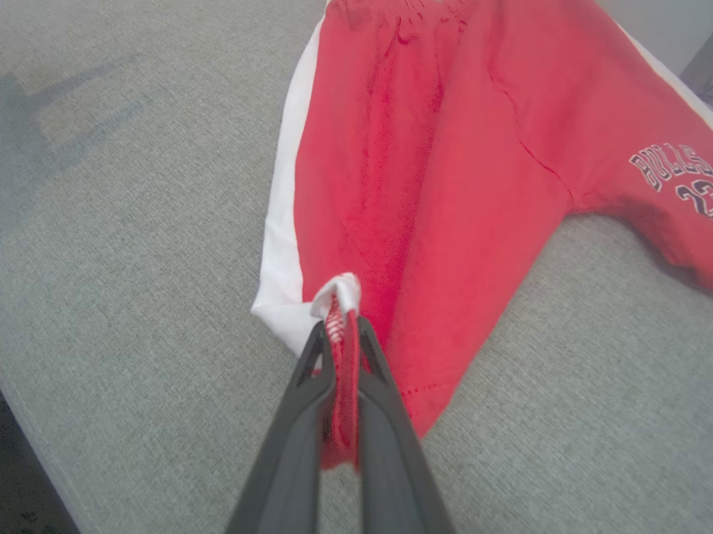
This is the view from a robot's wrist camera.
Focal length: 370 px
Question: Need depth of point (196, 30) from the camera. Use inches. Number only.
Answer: 10.3

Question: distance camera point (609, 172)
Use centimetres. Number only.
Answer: 17.9

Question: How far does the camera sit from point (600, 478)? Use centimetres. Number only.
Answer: 13.6

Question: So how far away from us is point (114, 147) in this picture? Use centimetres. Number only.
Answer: 20.9

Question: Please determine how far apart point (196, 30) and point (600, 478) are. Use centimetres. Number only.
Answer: 35.3

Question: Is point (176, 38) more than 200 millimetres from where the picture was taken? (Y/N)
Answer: Y

